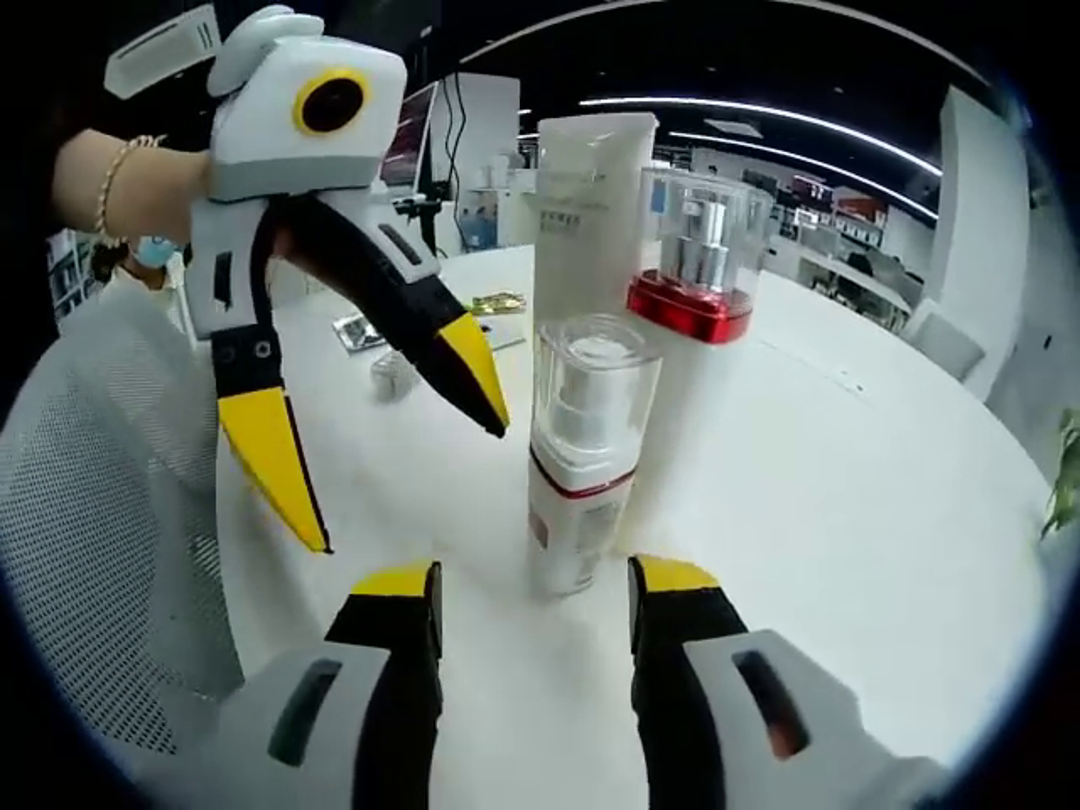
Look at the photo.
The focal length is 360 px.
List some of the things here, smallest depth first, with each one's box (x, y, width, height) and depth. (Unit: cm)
1. small clear bottle: [528, 314, 132, 282]; 8.3 cm
2. red and clear pump bottle: [626, 169, 147, 374]; 9.5 cm
3. white squeeze tube: [533, 113, 123, 211]; 12.6 cm
4. gold foil packet: [469, 292, 57, 25]; 44.3 cm
5. computer monitor: [381, 83, 58, 113]; 58.6 cm

